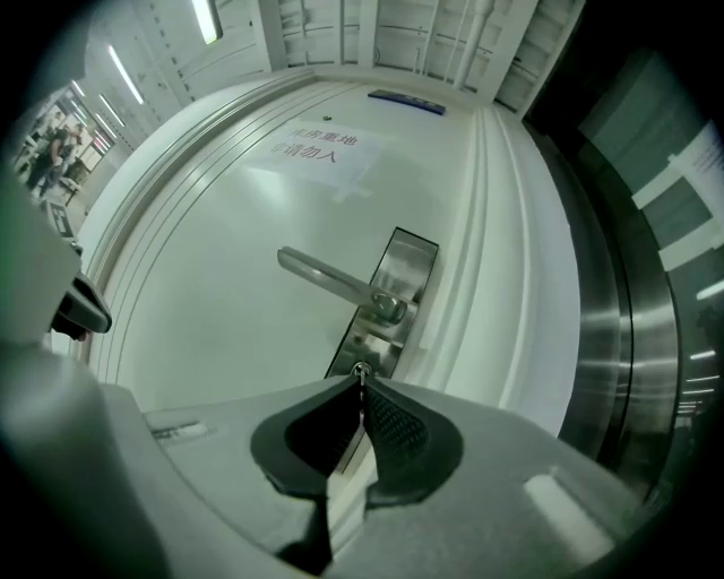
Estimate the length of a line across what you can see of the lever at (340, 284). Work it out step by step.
Physical span ≈ 12.8 cm
Opposite edges: (278, 255), (403, 315)
Apparent span = √((403 - 278)² + (315 - 255)²) = 139 px
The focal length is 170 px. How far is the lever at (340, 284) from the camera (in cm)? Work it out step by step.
Depth = focal length × physical span / apparent span = 170 × 12.8 / 139 = 15.7 cm
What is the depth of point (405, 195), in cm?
26.5
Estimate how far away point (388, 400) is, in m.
0.077
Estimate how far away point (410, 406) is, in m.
0.069
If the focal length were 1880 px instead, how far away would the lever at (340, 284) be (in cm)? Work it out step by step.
Depth = focal length × physical span / apparent span = 1880 × 12.8 / 139 = 173.1 cm
